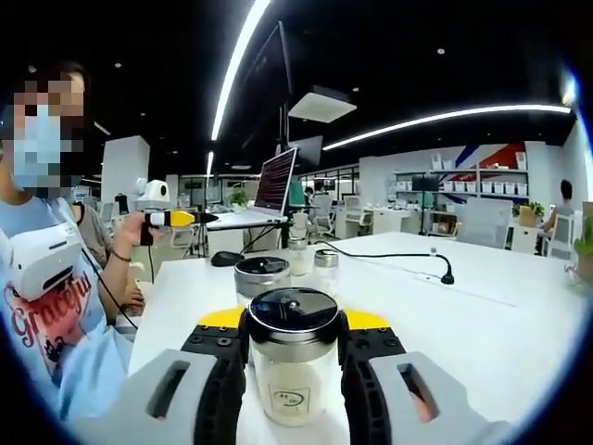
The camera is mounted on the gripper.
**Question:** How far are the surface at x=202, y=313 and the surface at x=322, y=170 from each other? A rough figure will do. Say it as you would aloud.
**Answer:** eighteen feet

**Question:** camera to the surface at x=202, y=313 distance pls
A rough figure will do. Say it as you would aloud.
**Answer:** one foot

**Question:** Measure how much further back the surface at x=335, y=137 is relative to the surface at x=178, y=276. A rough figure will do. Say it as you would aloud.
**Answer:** thirteen feet

